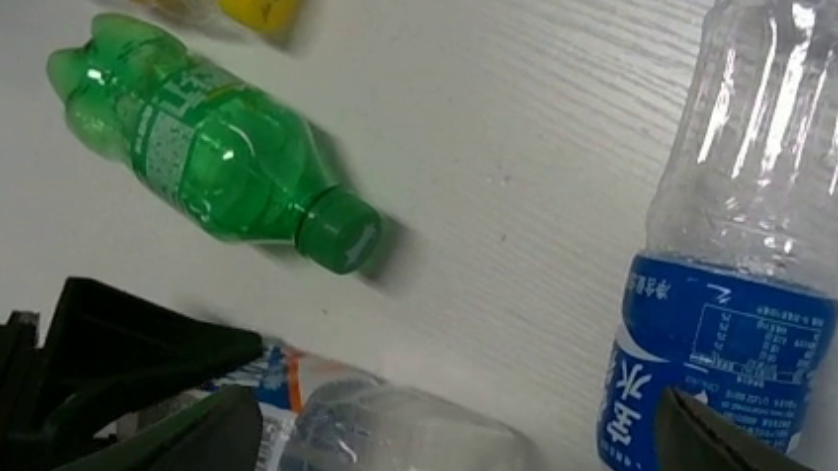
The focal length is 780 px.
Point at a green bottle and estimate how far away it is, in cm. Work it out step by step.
Pixel: (208, 143)
Edge pixels: (176, 207), (254, 90)
Span in the image = √((254 − 176)² + (207 − 90)²) = 141 px
Actual span ≈ 5.6 cm
Distance from the camera = focal length × actual span ÷ span in the image = 780 × 5.6 ÷ 141 = 31.0 cm
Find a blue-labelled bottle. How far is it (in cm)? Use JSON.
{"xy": [815, 20], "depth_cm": 23.7}
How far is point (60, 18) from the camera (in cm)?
40.2
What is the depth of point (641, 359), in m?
0.235
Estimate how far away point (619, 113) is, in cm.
29.0
